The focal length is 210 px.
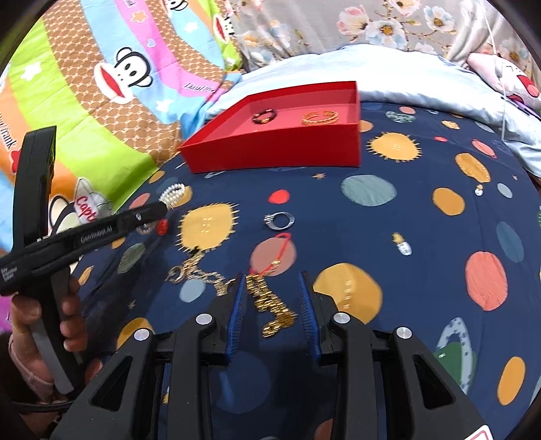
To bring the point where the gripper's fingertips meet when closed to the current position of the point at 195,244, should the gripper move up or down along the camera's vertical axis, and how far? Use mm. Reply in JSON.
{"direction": "up", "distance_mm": 21}

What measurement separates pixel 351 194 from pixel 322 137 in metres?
0.062

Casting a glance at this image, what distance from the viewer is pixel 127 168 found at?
339 millimetres

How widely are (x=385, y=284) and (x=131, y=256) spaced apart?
261 millimetres

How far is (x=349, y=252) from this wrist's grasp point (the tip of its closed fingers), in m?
0.059

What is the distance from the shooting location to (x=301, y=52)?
2.781ft

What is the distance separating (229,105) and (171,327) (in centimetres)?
48.2

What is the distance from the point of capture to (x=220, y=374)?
10.7cm

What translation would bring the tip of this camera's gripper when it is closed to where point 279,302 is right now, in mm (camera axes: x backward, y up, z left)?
(-3, -13, -4)

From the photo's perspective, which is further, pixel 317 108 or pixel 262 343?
pixel 317 108

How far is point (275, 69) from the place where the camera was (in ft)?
2.452

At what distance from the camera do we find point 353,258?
0.138m

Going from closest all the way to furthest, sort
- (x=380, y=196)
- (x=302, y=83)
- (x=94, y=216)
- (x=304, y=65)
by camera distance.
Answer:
(x=380, y=196)
(x=94, y=216)
(x=302, y=83)
(x=304, y=65)

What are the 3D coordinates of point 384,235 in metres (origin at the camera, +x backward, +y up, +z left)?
(-0.140, -0.005, -0.084)

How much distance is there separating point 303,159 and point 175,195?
0.142m

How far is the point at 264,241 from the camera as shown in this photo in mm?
171

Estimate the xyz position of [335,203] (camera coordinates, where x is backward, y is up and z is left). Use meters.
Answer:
(-0.175, 0.021, -0.056)

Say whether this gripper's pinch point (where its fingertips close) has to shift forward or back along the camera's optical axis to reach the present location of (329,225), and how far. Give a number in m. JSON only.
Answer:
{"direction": "forward", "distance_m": 0.033}

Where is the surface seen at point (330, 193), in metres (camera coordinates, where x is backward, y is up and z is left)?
(-0.185, 0.032, -0.054)

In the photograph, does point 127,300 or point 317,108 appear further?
point 317,108

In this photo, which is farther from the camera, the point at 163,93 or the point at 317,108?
the point at 163,93

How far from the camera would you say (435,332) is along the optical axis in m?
0.084

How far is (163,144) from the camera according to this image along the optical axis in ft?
1.337

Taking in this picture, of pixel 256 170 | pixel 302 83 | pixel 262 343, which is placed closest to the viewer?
pixel 262 343

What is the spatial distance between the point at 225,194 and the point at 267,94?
28.7 centimetres

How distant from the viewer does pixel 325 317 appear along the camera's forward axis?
7.9 centimetres

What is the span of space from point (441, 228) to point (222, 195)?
221 mm
